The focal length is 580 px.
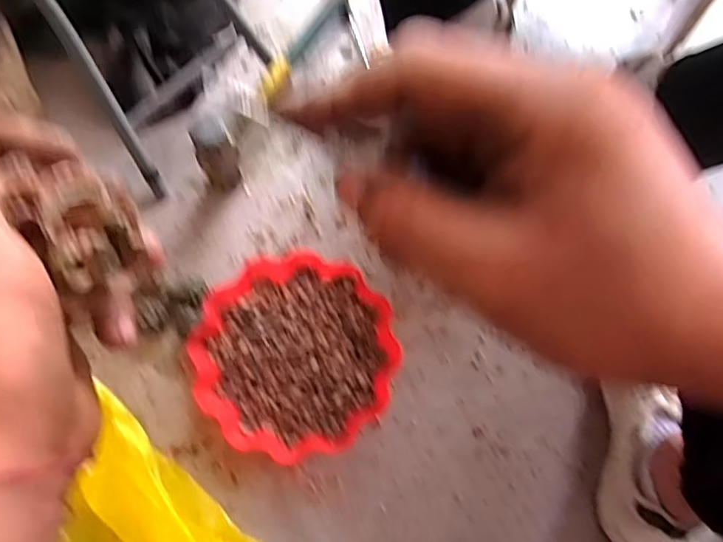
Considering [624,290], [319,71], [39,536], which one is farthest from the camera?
[319,71]

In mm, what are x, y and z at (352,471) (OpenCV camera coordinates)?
(-10, 234, 680)

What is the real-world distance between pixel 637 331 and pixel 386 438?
573mm

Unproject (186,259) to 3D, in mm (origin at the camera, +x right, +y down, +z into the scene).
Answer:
(-227, -15, 755)

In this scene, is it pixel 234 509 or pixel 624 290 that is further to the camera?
pixel 234 509

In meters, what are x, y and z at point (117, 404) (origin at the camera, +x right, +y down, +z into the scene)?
(-0.250, 0.136, 0.595)

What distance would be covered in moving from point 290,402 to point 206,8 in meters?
0.58

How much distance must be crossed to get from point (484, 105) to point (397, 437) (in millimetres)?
595

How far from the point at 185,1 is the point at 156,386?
1.815 feet

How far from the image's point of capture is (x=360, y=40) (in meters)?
0.86

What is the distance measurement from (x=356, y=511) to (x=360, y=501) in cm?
1.2

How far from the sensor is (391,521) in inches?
26.26

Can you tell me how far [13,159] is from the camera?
196 mm

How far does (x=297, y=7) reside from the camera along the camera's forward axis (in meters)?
0.86

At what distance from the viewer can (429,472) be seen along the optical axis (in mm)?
683

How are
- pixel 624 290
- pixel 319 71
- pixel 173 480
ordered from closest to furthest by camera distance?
pixel 624 290
pixel 173 480
pixel 319 71

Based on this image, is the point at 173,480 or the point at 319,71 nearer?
the point at 173,480

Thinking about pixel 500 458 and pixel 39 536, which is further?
pixel 500 458

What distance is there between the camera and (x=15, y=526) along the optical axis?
16.5cm

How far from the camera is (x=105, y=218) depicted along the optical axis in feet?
0.61

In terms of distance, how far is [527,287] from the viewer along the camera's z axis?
14.7 cm

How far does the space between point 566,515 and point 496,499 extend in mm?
83

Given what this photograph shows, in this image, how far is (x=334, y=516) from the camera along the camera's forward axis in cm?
66.9
